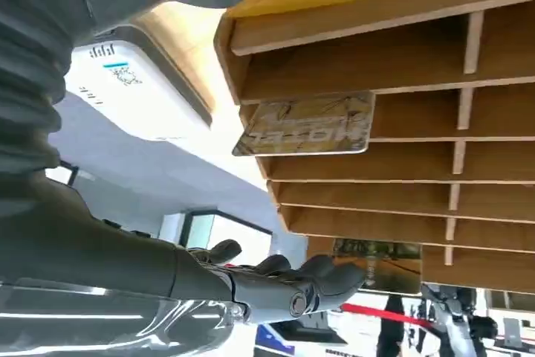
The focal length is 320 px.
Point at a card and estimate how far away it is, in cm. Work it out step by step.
Location: (306, 123)
Edges: (245, 126), (371, 122)
Size in the image = √((371 - 245)² + (126 - 122)²) = 126 px
Actual size ≈ 5.6 cm
Depth = focal length · actual size / size in the image = 320 · 5.6 / 126 = 14.2 cm
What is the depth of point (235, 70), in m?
0.159
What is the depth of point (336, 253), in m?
0.212
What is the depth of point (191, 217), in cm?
377.7
